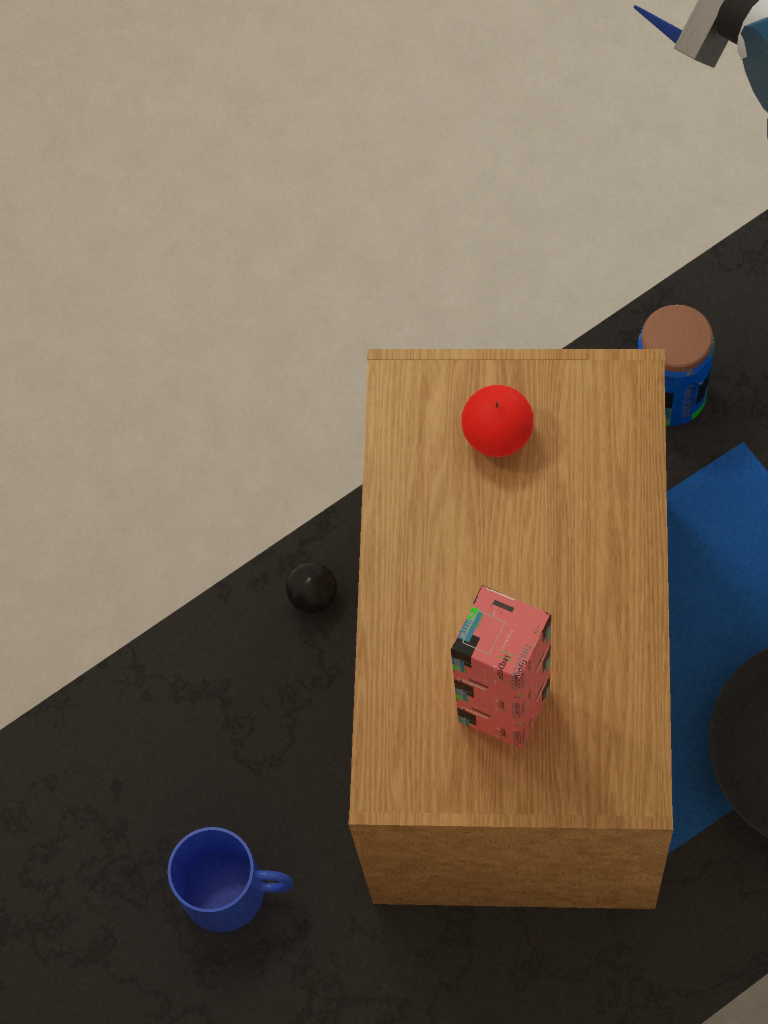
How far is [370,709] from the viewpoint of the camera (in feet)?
6.75

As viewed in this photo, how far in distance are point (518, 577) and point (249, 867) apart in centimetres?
48.1

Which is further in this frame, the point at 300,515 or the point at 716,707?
the point at 300,515

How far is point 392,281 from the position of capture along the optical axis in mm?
3556

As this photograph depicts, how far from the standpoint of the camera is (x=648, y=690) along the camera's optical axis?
2049mm

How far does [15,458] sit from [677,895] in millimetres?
1550

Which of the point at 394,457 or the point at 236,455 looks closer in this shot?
the point at 394,457

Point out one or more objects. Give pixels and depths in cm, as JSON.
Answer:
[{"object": "jar", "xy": [681, 358], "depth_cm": 237.6}, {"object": "mug", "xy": [220, 879], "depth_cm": 233.8}]

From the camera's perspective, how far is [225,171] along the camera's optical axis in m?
3.66

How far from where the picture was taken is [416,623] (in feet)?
6.85

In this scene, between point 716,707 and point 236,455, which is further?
point 236,455

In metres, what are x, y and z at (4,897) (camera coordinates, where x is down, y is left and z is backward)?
(0.412, 0.405, -2.350)

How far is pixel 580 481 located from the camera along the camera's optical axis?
213.4 cm

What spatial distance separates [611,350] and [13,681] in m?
1.45

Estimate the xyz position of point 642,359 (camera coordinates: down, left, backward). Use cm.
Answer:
(-15.1, -25.6, -218.0)

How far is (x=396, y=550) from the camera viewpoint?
2.12m

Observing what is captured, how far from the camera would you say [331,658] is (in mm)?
2430

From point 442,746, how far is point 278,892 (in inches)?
14.27
